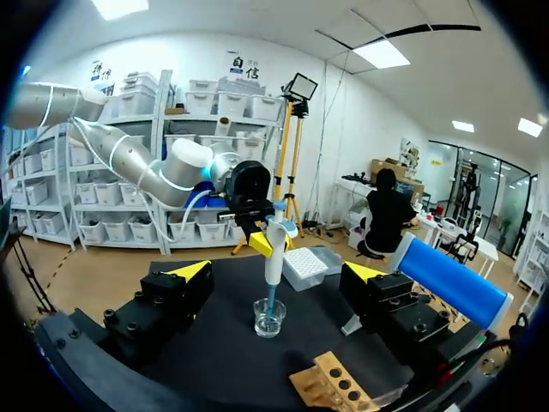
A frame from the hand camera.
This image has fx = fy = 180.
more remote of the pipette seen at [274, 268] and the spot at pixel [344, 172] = spot at pixel [344, 172]
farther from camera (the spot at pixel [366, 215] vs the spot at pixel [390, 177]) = spot at pixel [366, 215]
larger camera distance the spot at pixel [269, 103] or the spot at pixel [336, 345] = spot at pixel [269, 103]
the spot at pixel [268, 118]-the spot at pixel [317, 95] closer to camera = spot at pixel [268, 118]
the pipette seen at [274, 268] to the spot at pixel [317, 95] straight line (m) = 2.59
